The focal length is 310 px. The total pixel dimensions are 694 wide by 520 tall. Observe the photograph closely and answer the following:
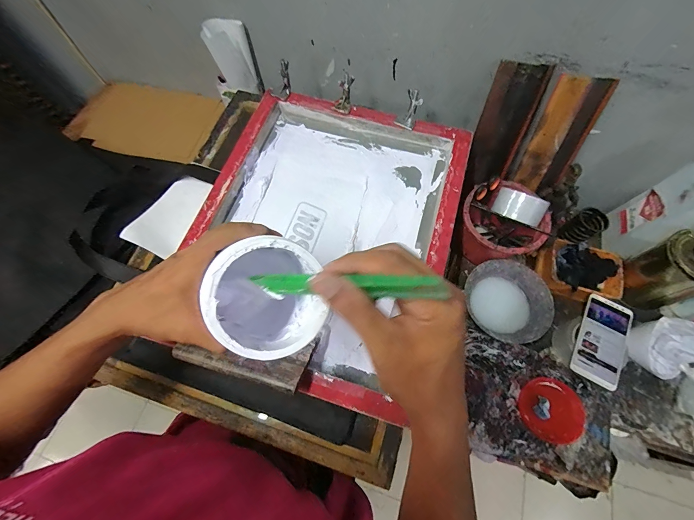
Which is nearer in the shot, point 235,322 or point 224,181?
point 235,322

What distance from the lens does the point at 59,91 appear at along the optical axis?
98.7 centimetres

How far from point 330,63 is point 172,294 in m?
0.62

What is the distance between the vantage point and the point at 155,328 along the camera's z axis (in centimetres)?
27.6

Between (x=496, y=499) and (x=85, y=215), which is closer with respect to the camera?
(x=85, y=215)

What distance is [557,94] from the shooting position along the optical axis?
0.55 metres

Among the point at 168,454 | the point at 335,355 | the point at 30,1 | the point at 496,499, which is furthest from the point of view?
the point at 496,499

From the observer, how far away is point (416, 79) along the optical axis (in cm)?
65.0

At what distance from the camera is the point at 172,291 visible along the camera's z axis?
0.27 meters

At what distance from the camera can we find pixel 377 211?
545 mm

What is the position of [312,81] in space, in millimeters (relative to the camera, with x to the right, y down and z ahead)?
(-81, -420, 728)

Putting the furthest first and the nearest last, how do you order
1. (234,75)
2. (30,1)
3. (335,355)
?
(234,75) → (30,1) → (335,355)

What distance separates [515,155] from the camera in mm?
642

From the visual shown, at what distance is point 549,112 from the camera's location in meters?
0.57

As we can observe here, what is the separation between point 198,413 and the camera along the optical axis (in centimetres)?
43.5

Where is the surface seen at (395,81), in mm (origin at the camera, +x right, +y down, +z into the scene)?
(105, -383, 665)

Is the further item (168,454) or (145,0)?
(145,0)

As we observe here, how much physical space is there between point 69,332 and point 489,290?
0.64 m

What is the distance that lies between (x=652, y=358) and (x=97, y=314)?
0.83 meters

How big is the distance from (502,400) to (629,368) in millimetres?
243

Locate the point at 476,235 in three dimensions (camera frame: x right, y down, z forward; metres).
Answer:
(0.233, -0.044, 0.555)

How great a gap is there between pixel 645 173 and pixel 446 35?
1.638ft

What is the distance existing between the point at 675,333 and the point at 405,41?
721 mm
